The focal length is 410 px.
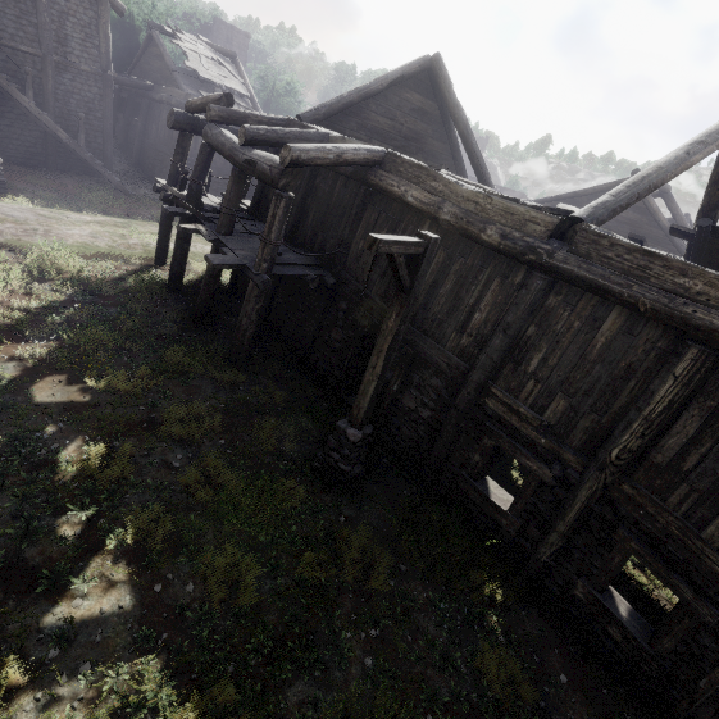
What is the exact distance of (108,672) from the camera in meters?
4.19

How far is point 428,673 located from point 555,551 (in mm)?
2861

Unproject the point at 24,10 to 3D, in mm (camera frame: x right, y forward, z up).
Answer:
(-14167, 16903, 14715)

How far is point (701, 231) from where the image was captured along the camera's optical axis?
11.0 m

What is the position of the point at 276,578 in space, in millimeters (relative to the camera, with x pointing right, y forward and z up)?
(-1219, 5811, -3163)

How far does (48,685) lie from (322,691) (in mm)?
2919

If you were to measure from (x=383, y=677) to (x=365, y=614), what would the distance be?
2.55 feet

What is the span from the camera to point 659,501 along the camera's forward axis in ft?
19.2

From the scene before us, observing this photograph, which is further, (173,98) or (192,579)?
(173,98)

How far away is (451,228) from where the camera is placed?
8173 millimetres

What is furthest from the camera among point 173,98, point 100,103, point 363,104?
point 173,98

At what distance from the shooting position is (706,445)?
5530 mm

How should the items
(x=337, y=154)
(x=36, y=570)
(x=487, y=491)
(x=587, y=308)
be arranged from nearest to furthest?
(x=36, y=570) < (x=587, y=308) < (x=487, y=491) < (x=337, y=154)

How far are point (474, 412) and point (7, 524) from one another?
7.46m

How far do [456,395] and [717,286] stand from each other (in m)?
4.05

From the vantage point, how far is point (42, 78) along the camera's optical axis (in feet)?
59.6

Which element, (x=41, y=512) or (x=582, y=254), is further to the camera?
(x=582, y=254)

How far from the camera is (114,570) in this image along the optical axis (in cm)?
515

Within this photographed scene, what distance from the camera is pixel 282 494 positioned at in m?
7.18

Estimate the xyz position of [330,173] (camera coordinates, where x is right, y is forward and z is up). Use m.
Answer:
(-0.80, 10.71, 4.82)

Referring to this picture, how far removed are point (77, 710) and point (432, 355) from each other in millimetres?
7223

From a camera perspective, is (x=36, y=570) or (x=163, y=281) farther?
(x=163, y=281)

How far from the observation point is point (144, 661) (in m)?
4.39
